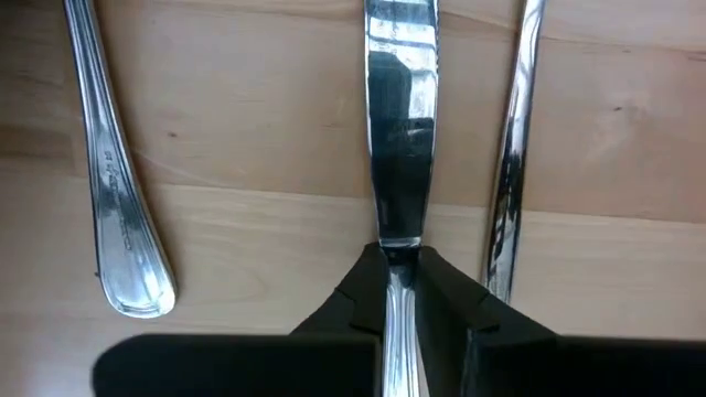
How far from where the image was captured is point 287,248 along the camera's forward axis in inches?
3.91

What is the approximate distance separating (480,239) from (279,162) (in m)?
0.057

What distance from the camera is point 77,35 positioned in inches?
3.22

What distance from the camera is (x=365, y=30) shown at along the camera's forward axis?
0.080 m

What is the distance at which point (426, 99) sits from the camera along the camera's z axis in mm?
84

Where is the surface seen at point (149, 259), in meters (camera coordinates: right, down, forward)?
(-0.056, 0.016, 0.096)

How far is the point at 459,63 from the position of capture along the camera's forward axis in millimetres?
84

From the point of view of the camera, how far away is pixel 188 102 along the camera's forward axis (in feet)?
0.292

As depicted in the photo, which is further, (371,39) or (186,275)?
(186,275)

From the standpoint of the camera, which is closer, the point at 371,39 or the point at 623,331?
the point at 371,39

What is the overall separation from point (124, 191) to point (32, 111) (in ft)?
0.101

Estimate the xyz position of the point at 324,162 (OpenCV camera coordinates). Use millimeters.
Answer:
(-8, -10, 92)

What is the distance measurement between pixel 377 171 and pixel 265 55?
0.128 ft

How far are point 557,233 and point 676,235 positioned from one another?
0.105 ft

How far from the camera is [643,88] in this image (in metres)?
0.085

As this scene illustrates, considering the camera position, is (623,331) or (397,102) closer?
(397,102)

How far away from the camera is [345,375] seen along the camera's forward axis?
0.116 ft
